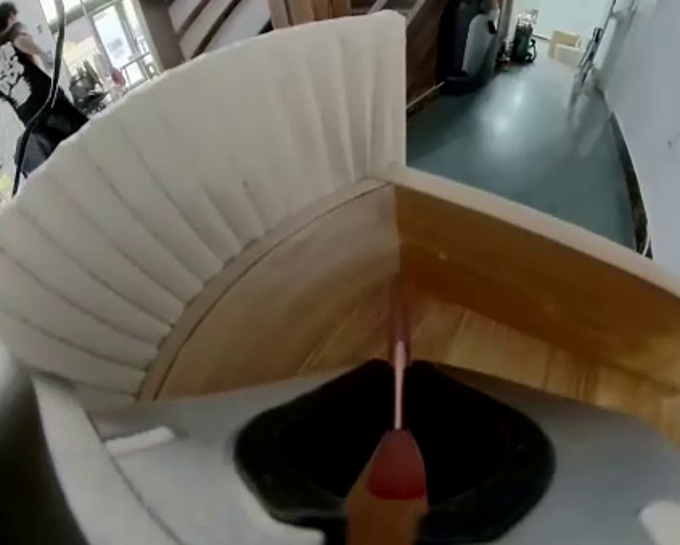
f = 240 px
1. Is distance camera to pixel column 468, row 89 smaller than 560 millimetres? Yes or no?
no
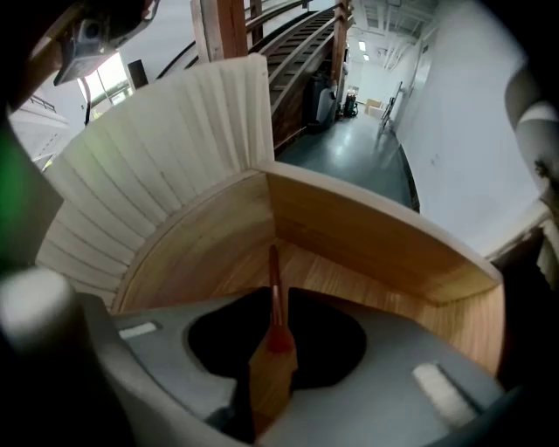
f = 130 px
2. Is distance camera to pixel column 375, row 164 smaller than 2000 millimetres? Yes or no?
yes
